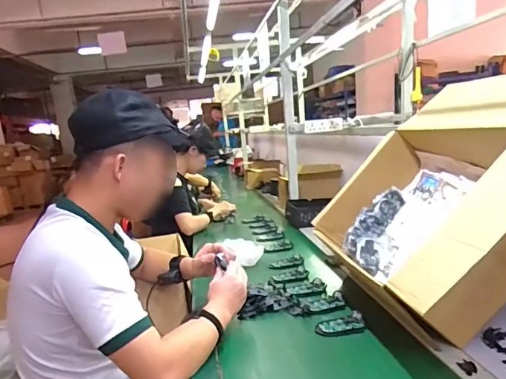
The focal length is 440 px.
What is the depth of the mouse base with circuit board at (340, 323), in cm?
93.5
